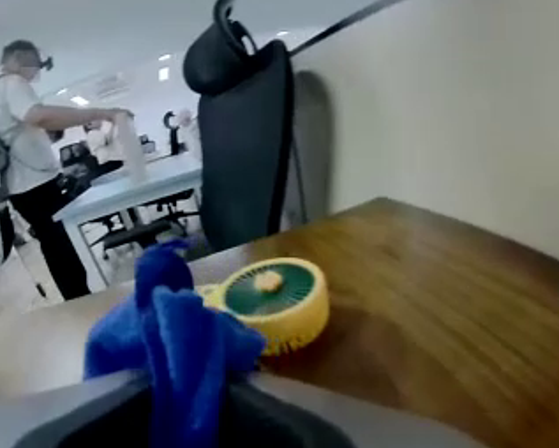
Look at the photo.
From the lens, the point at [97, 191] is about 1.130m away.
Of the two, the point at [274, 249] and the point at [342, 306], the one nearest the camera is the point at [342, 306].
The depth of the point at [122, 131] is 1.045m.
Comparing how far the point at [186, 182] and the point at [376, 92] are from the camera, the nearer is the point at [376, 92].
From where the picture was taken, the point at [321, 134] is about 0.547m away.
